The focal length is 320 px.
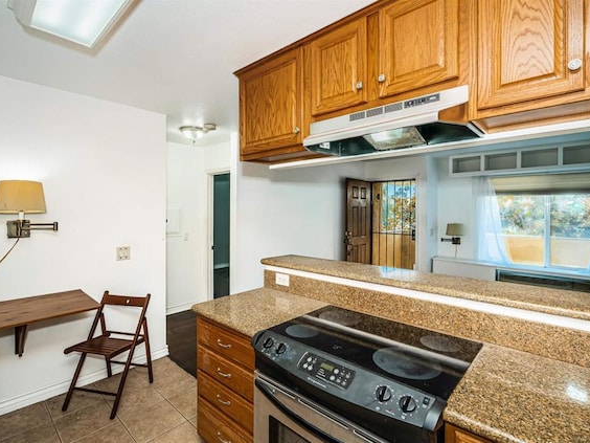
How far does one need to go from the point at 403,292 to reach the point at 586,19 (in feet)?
4.04

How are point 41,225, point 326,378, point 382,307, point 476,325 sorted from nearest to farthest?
point 326,378
point 476,325
point 382,307
point 41,225

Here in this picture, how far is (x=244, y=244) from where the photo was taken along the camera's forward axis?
3.36 meters

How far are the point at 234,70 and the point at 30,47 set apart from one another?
119 cm

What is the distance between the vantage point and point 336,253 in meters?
4.78

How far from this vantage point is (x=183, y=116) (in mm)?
3095

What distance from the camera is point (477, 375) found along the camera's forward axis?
114cm

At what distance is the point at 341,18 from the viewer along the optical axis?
5.31 ft

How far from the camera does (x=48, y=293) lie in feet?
7.74

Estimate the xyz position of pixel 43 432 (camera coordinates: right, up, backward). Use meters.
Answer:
(-1.68, -1.40, -2.02)

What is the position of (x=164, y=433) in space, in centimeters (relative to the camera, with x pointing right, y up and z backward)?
(-87, -141, -206)

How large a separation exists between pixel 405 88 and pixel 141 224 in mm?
2510

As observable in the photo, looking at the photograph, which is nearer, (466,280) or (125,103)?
(466,280)

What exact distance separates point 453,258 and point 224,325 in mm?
4727

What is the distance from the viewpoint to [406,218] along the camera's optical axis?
17.8ft

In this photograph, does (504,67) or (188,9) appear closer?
(504,67)

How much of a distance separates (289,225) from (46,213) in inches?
95.1

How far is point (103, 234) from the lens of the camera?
267 cm

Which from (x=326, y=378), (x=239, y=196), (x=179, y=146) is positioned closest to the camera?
(x=326, y=378)

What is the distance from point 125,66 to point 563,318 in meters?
2.65

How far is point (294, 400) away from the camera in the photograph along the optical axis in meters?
1.27

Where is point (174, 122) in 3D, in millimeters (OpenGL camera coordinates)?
(-1283, 1050, -3286)

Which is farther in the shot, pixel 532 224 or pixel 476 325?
pixel 532 224
